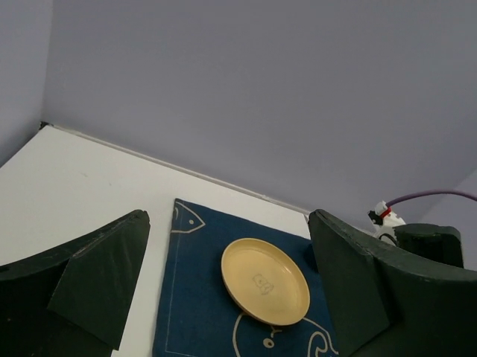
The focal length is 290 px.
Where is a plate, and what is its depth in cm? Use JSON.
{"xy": [265, 282], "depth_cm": 59.9}
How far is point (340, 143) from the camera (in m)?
0.811
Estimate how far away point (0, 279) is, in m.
0.065
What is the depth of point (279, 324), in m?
0.516
